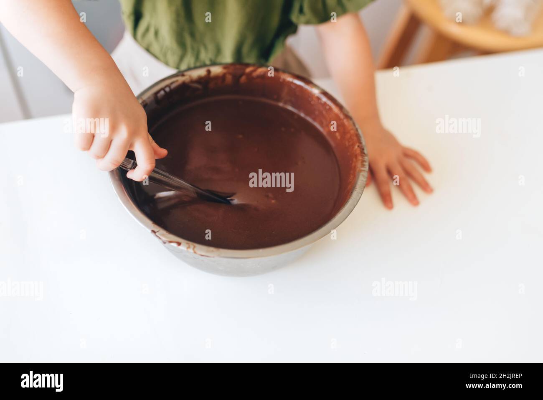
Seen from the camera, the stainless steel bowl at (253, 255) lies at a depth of 656 mm.
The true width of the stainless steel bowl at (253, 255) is 244 mm.
